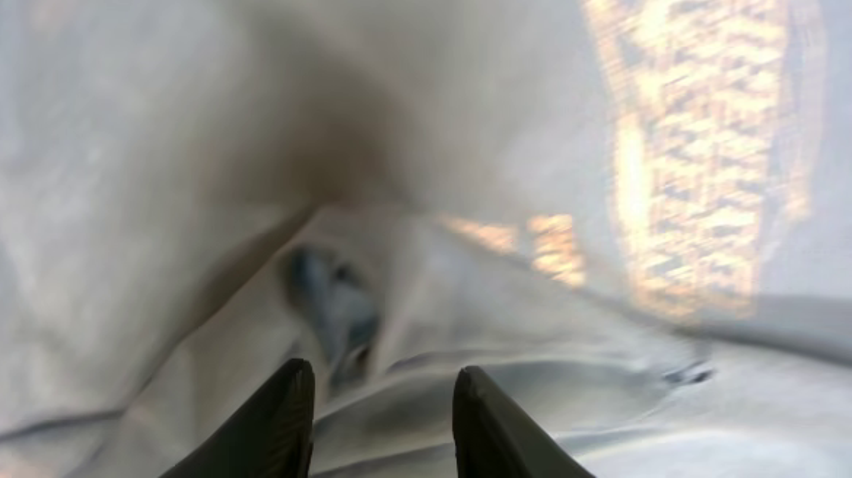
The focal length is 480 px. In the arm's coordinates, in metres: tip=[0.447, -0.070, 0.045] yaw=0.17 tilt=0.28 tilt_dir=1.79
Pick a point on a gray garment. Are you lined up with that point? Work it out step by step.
Gray garment: pixel (175, 98)
Going straight down, the gripper lands at: (387, 302)
Offset right in the picture ≈ -0.060 m
Offset up in the picture ≈ 0.059 m
Picture right, in the arm's axes = (cos(yaw), sin(yaw)) = (cos(0.17), sin(0.17)) = (0.986, 0.169)
Picture up, in the arm's axes = (-sin(yaw), cos(yaw)) = (-0.169, 0.986)
Move = offset right × picture right + offset up × picture up = -0.060 × (0.986, 0.169) + 0.059 × (-0.169, 0.986) = (-0.069, 0.048) m
Goal = tip + move = (0.447, -0.070) + (-0.069, 0.048) = (0.378, -0.022) m
Distance to move = √((-0.069)² + 0.048²) = 0.084 m
Lined up (within 0.02 m)? 0.084 ≥ 0.02, so no
